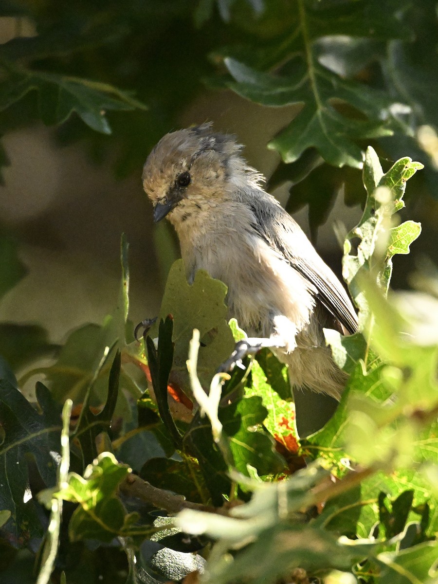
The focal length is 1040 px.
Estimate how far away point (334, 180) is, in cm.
28.1
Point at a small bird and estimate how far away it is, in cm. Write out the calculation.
Position in the image: (250, 253)
Opposite edges: (166, 134), (343, 386)
Apparent size = √((343 − 166)² + (386 − 134)²) = 308 px
Physical size ≈ 8.2 cm
Distance = focal length × physical size ÷ apparent size = 1040 × 8.2 ÷ 308 = 27.7 cm
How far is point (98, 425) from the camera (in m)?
0.211
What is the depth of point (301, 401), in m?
0.337
